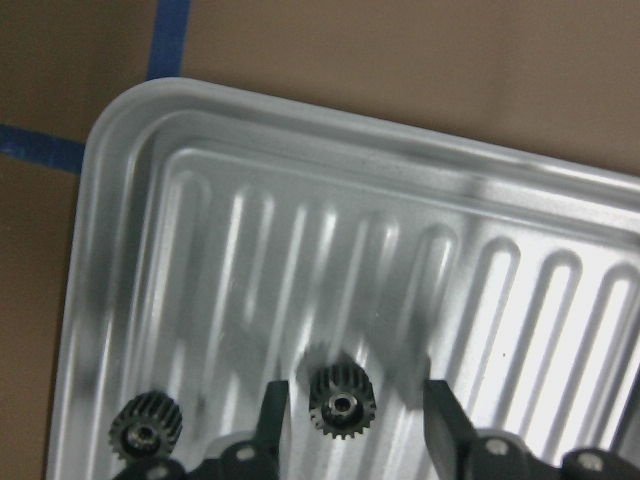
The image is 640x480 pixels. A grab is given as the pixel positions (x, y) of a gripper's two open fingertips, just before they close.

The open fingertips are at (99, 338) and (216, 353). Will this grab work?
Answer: No

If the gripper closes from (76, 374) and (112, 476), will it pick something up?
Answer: No

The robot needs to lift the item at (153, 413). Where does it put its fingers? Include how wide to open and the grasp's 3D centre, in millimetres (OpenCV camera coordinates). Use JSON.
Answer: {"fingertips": [[135, 364], [164, 468]], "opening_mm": 39, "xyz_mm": [-58, 60, 158]}

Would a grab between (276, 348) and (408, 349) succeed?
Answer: No

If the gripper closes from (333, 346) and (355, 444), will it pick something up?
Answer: Yes

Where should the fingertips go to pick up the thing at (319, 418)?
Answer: [[278, 397], [408, 395]]

